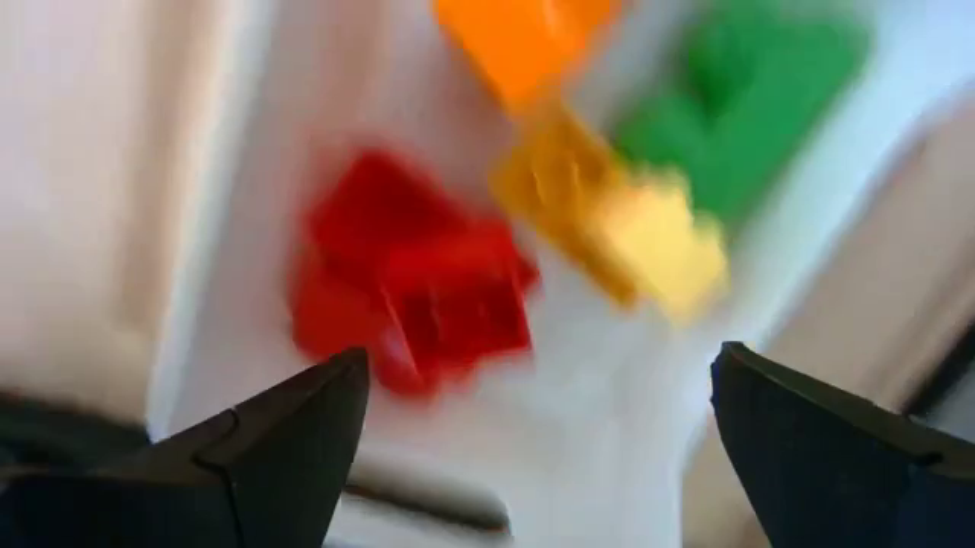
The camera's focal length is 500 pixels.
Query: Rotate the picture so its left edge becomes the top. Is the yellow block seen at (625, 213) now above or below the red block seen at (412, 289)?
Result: below
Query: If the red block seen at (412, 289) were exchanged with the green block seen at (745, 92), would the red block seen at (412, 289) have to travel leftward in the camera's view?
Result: no
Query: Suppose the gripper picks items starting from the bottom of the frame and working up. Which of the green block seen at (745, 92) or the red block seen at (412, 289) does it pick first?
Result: the red block
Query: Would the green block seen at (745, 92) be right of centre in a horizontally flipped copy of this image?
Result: no
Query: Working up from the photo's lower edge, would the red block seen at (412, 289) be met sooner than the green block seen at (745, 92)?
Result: yes
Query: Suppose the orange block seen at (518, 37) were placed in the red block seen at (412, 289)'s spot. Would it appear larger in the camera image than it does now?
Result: no
